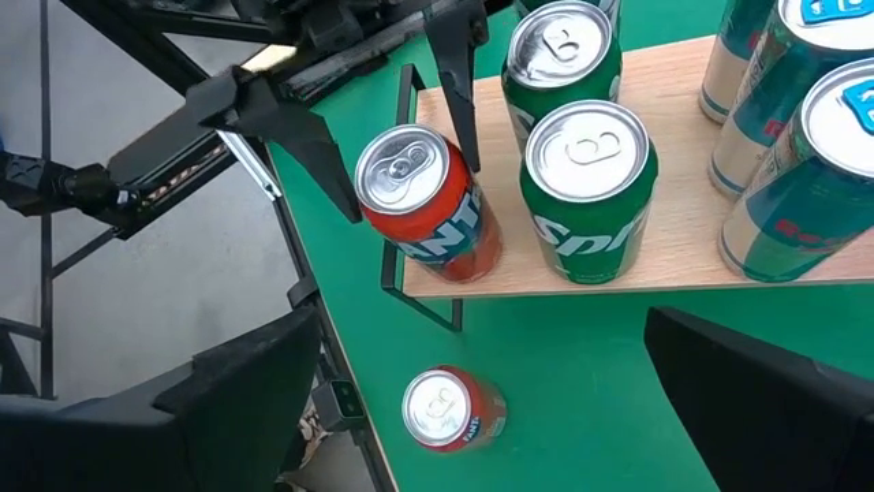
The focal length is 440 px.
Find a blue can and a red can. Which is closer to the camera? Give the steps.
Blue can: pixel (811, 41), depth ≈ 17.6 cm
Red can: pixel (454, 403), depth ≈ 33.0 cm
Comparison: 17.6 < 33.0
Closer: blue can
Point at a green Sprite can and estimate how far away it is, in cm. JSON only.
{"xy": [563, 66], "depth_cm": 22.1}
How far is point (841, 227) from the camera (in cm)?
18.5
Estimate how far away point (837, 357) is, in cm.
36.3
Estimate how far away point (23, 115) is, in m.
2.69
